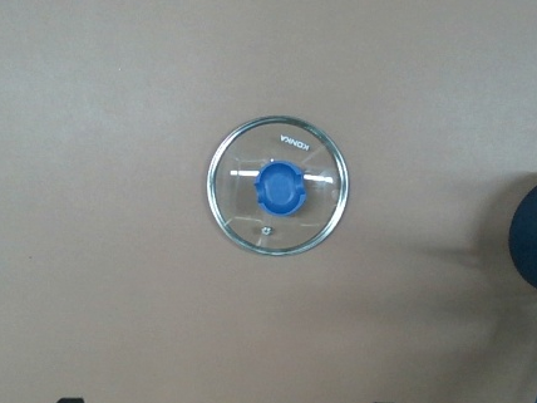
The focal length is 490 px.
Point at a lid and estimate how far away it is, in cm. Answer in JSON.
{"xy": [280, 186], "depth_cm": 54.5}
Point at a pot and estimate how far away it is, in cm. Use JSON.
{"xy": [535, 235], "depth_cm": 56.0}
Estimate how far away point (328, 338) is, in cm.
64.3
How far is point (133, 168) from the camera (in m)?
0.60
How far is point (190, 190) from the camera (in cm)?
60.7
